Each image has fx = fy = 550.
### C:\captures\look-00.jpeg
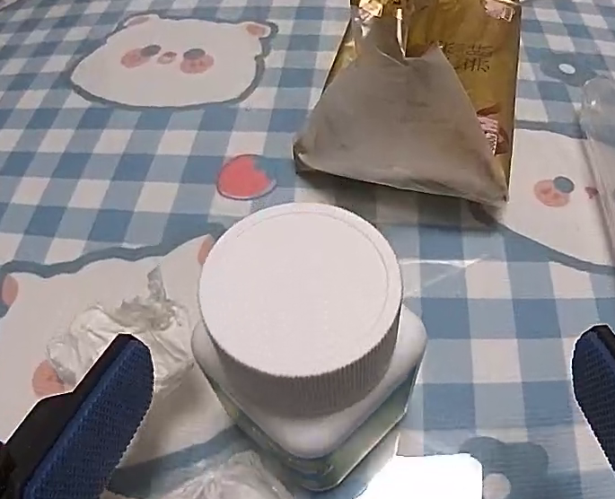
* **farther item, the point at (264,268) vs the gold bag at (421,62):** the gold bag at (421,62)
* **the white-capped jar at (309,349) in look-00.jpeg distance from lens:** 92 millimetres
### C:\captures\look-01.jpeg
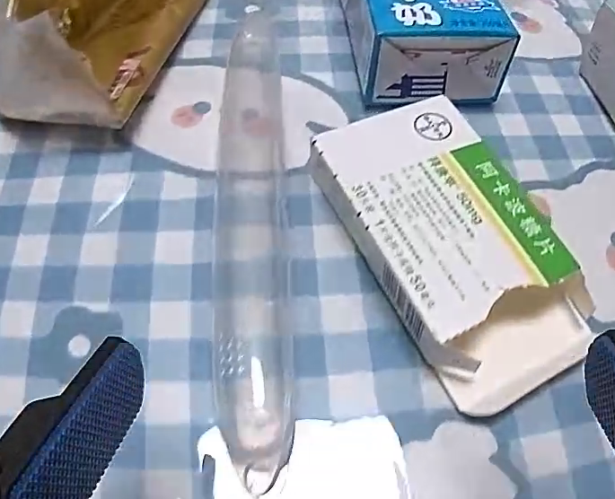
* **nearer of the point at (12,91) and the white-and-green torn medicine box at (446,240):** the white-and-green torn medicine box at (446,240)
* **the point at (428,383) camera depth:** 177 millimetres
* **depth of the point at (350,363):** 180 millimetres
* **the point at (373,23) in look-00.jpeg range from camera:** 148 millimetres
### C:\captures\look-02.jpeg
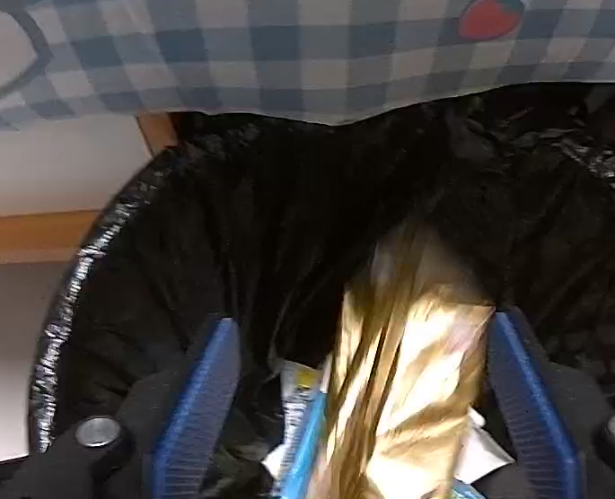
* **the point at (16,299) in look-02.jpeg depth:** 481 millimetres
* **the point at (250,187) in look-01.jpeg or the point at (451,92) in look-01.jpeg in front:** the point at (250,187) in look-01.jpeg
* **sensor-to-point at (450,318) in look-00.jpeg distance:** 169 millimetres
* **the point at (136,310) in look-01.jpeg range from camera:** 189 millimetres
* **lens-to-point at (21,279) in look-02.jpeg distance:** 487 millimetres
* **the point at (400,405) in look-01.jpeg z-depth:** 173 millimetres
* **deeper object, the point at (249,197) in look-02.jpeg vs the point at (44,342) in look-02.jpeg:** the point at (249,197) in look-02.jpeg
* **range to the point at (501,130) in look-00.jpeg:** 195 millimetres
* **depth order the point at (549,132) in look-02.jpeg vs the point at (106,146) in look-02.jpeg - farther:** the point at (106,146) in look-02.jpeg
